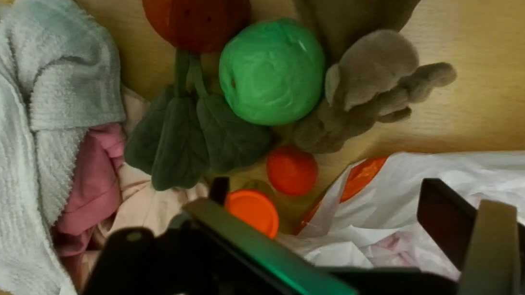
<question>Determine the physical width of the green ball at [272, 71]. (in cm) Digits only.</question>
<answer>7.9</answer>
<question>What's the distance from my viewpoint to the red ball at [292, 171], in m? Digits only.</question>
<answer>0.298</answer>
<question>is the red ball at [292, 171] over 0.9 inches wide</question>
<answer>yes</answer>
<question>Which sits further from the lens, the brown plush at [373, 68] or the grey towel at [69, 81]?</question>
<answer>grey towel</answer>
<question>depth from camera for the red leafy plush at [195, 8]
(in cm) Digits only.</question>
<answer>25.4</answer>
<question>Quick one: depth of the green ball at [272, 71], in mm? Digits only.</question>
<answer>239</answer>
